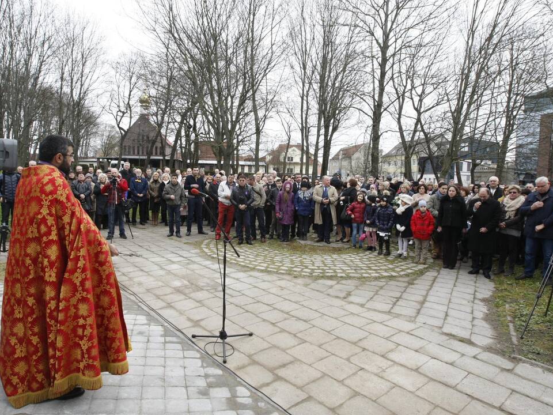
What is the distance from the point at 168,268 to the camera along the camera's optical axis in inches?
267

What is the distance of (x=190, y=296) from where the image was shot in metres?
5.30

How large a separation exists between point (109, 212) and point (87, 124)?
93.5 ft

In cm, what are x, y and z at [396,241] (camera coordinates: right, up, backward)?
(349, -98, -1068)

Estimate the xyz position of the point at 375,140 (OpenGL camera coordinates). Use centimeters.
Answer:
(485, 328, -1788)

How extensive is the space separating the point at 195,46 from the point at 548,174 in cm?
1685

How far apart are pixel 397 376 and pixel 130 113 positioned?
34.3 m

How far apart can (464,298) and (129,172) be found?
10.2 metres

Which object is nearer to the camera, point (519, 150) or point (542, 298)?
point (542, 298)

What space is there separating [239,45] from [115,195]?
798cm

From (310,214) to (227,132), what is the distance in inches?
261

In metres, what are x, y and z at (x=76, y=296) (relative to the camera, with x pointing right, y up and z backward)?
(-1.39, -0.62, -2.48)

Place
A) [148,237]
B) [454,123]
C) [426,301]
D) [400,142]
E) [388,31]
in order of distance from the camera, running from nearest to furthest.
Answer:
1. [426,301]
2. [148,237]
3. [454,123]
4. [388,31]
5. [400,142]

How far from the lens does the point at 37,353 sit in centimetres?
248

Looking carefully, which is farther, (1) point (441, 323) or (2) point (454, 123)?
(2) point (454, 123)

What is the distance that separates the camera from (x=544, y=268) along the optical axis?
23.4ft

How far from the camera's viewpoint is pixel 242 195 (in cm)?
958

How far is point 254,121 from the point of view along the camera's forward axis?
20.9m

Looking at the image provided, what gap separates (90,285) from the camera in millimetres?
2529

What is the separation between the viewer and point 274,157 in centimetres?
7597

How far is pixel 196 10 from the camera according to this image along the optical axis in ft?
42.4

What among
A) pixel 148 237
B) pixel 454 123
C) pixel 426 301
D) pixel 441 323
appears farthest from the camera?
pixel 454 123

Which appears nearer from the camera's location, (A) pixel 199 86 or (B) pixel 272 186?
(B) pixel 272 186
